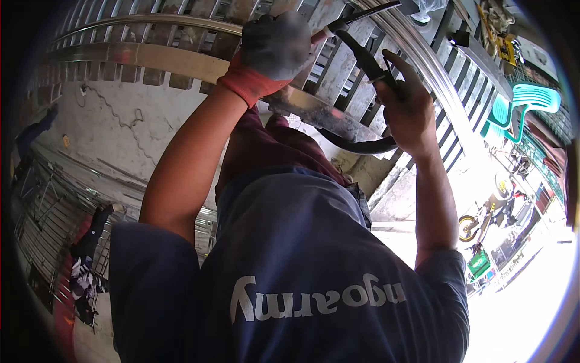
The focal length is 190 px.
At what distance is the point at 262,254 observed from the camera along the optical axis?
207 mm

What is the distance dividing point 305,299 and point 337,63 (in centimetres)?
39.7

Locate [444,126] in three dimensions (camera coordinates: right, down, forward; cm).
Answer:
(46.0, -18.2, 41.3)

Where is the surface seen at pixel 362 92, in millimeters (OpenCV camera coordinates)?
(147, -203, 349)

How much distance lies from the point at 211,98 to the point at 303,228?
0.238m

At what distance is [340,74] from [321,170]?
304mm

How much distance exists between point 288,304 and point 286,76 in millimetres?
316

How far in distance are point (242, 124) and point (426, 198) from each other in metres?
0.774

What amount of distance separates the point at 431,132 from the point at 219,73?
356 millimetres

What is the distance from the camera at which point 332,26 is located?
201mm

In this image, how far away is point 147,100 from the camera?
2.978 ft

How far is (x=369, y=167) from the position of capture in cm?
139.8

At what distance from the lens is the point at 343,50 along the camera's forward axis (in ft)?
0.938

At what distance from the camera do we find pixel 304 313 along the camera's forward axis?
172mm

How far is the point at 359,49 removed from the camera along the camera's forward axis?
21.6cm

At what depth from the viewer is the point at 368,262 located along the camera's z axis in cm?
23.6

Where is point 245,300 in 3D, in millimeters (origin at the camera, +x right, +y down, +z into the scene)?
(-47, 110, 149)

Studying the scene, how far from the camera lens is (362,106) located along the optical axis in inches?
14.60
